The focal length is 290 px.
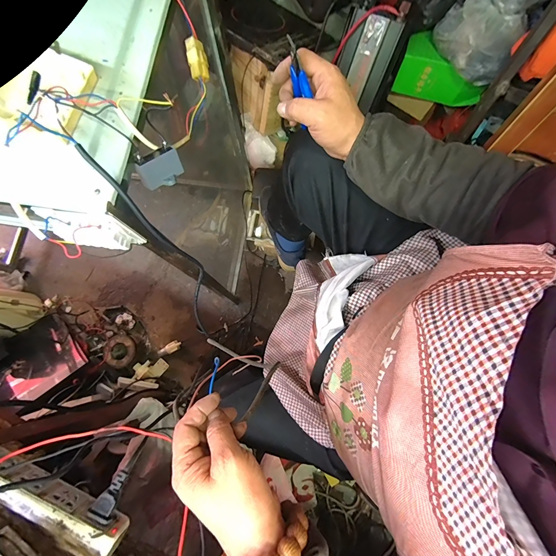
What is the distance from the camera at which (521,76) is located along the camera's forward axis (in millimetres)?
794

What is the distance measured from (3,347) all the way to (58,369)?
237 millimetres

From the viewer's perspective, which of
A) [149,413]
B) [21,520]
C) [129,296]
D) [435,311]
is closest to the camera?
[435,311]

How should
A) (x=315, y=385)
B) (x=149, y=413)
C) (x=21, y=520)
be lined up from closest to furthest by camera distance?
(x=21, y=520), (x=315, y=385), (x=149, y=413)

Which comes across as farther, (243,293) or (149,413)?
(243,293)

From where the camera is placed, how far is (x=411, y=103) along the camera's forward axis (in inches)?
42.53

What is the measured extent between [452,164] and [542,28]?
2.230ft

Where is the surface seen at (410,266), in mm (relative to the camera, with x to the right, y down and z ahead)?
(199, -18, 443)

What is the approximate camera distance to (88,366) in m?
0.975

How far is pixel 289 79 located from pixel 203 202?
0.870 metres

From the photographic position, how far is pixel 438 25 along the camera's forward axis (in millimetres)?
892

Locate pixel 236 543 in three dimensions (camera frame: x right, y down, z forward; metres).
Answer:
(-0.034, 0.215, 0.239)

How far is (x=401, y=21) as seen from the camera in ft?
2.742

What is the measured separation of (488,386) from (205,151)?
1343mm

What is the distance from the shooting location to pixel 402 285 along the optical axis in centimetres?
38.2

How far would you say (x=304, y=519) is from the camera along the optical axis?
26.4cm

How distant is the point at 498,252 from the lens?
218 millimetres

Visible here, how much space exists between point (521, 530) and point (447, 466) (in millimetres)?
63

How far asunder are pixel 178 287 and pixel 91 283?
0.357 meters

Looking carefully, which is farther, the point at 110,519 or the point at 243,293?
the point at 243,293

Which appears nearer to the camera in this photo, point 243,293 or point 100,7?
point 100,7

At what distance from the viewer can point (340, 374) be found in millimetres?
367

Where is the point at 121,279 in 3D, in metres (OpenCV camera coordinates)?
(-0.611, 0.005, 1.145)
